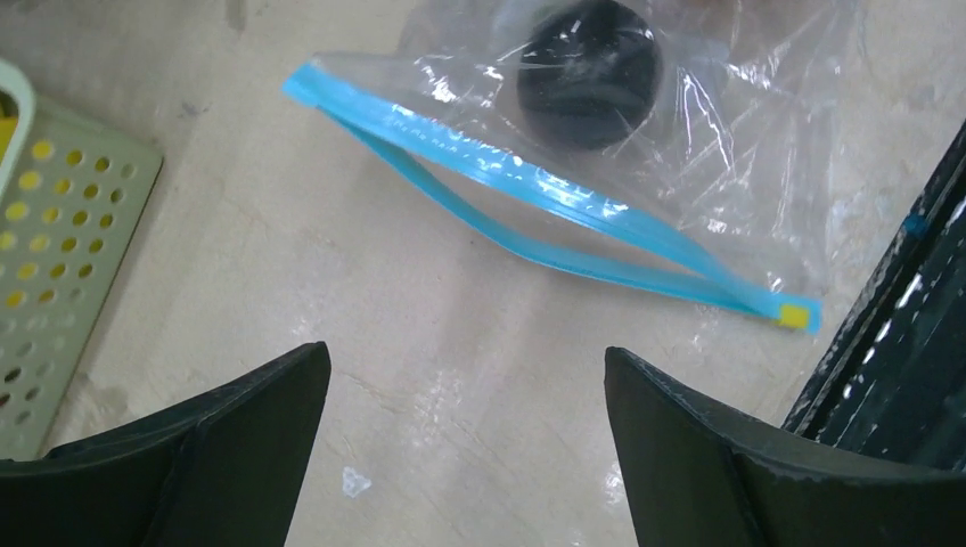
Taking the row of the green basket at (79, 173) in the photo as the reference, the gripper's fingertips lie below it.
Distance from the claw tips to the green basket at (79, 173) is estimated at 0.222 meters.
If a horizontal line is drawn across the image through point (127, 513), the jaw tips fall above it.
